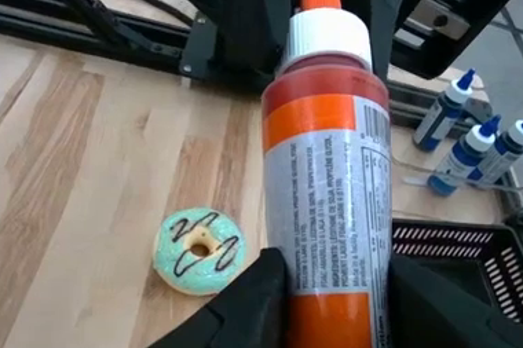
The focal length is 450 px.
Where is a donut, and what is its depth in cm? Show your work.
Pixel: (200, 240)
Edges: (179, 290), (218, 212)
Apparent size = √((218 - 179)² + (290 - 212)²) = 87 px
Real size ≈ 8.0 cm
Distance = focal length · real size / apparent size = 450 · 8.0 / 87 = 41.4 cm
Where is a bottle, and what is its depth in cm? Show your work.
Pixel: (325, 98)
Edges: (264, 186), (389, 180)
Apparent size = √((389 - 264)² + (186 - 180)²) = 125 px
Real size ≈ 3.0 cm
Distance = focal length · real size / apparent size = 450 · 3.0 / 125 = 10.8 cm
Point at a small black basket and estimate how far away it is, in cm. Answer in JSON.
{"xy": [468, 252], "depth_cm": 49.1}
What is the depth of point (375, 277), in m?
0.096
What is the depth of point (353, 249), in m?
0.096
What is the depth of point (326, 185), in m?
0.099
